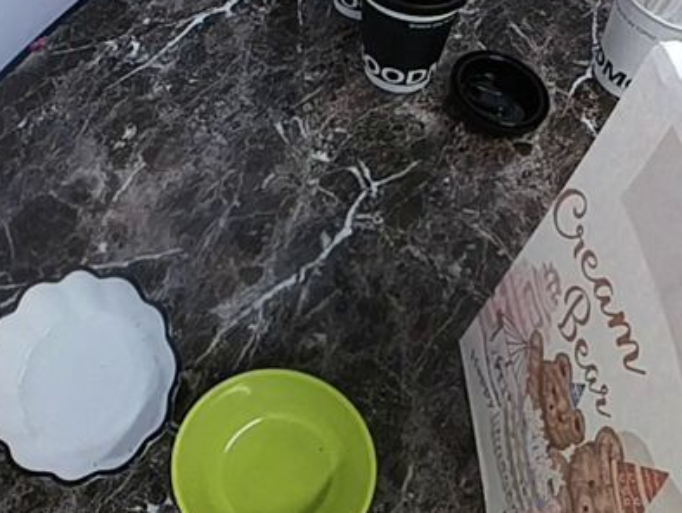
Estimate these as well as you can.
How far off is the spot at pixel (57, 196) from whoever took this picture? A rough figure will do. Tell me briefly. In this image, the depth of the spot at pixel (57, 196) is roughly 44cm.
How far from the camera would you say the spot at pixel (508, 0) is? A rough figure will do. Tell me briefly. The spot at pixel (508, 0) sits 57cm from the camera.
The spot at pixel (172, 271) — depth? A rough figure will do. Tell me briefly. The z-distance from the camera to the spot at pixel (172, 271) is 42cm.
